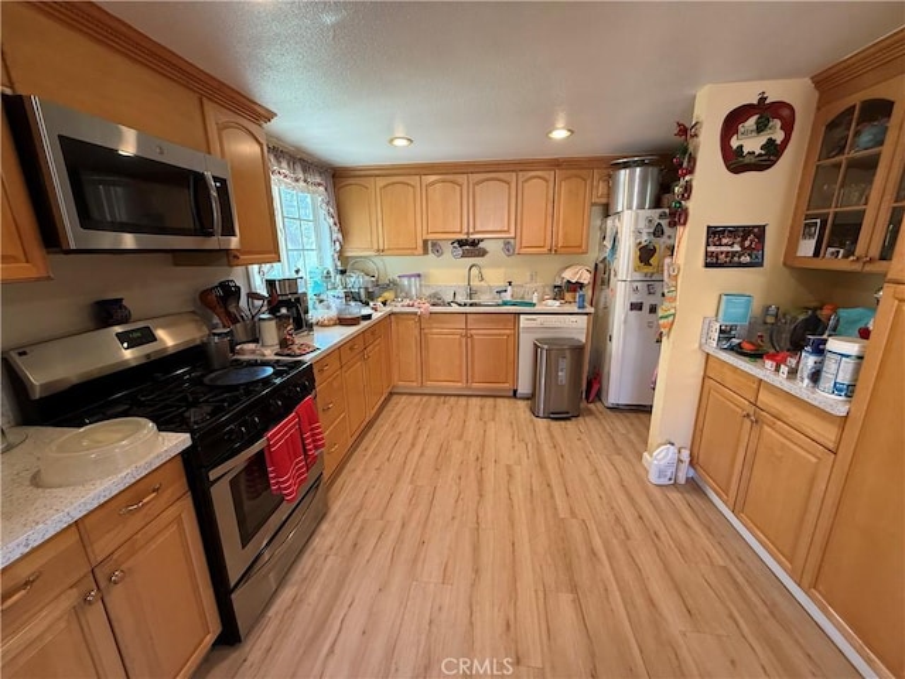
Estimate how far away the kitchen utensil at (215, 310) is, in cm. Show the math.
Edges: (204, 288), (224, 328)
True span ≈ 24.5 cm
Apparent span = √((224 − 204)² + (328 − 288)²) = 45 px
Focal length ≈ 370 px
Depth = focal length × true span ÷ apparent span = 370 × 24.5 ÷ 45 = 201.4 cm
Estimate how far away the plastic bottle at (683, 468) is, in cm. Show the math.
Edges: (685, 447), (681, 484)
True span ≈ 23.4 cm
Apparent span = √((685 − 681)² + (484 − 447)²) = 37 px
Depth = focal length × true span ÷ apparent span = 370 × 23.4 ÷ 37 = 234.0 cm
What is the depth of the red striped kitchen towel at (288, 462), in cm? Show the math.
Edges: (279, 422), (292, 500)
True span ≈ 34.2 cm
Apparent span = √((292 − 279)² + (500 − 422)²) = 79 px
Depth = focal length × true span ÷ apparent span = 370 × 34.2 ÷ 79 = 160.2 cm
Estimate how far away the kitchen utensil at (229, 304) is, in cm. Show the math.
Edges: (226, 279), (237, 323)
True span ≈ 26.3 cm
Apparent span = √((237 − 226)² + (323 − 279)²) = 45 px
Depth = focal length × true span ÷ apparent span = 370 × 26.3 ÷ 45 = 216.2 cm
